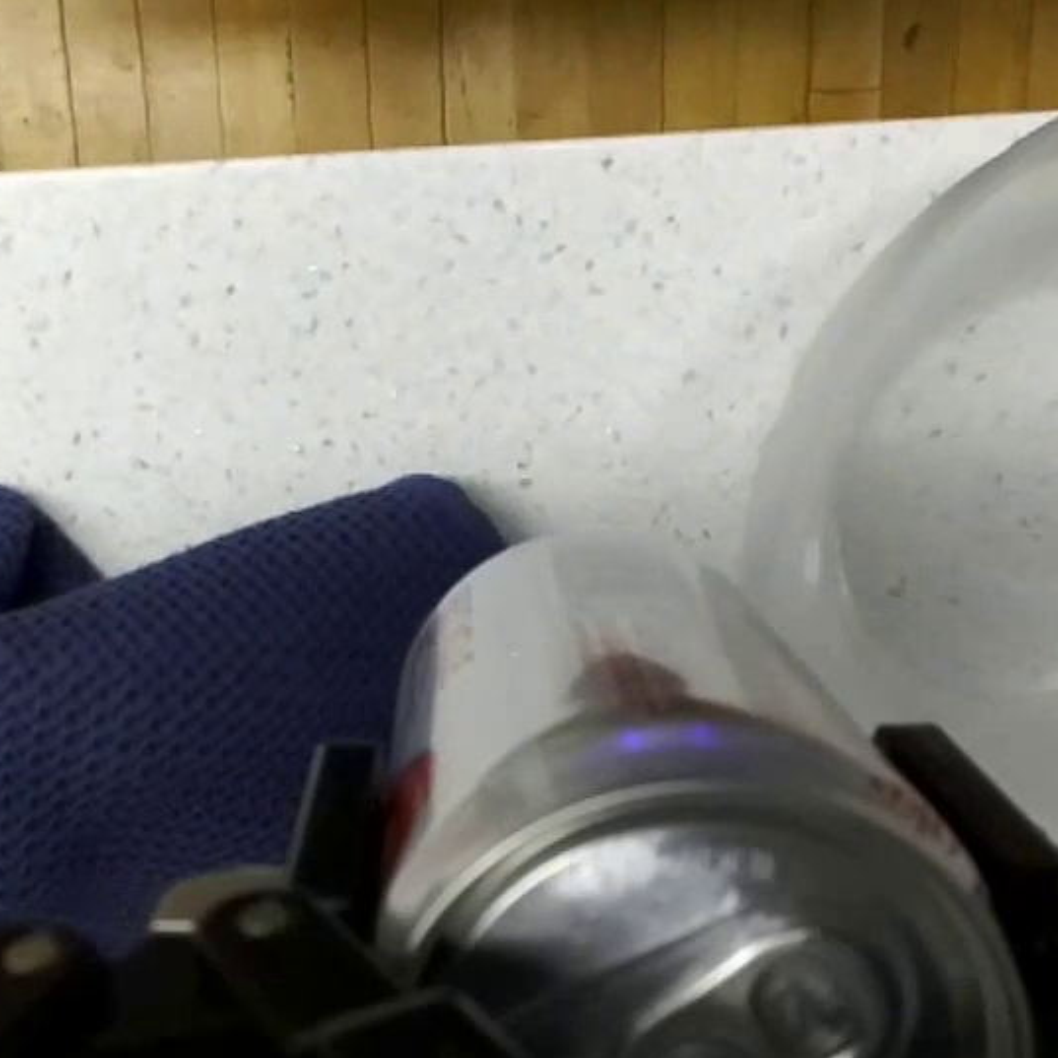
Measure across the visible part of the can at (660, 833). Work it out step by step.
Physical size: about 5.2 cm
Opposite edges: (387, 833), (948, 833)
Apparent size = 948 - 387 = 561 px
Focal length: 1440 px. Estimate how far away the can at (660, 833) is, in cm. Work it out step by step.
Depth = focal length * physical size / apparent size = 1440 * 5.2 / 561 = 13.3 cm
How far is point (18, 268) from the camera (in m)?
0.331
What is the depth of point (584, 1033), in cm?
13.0
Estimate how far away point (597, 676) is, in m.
0.150
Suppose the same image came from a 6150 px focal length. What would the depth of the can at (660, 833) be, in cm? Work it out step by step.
Depth = focal length * physical size / apparent size = 6150 * 5.2 / 561 = 57.0 cm
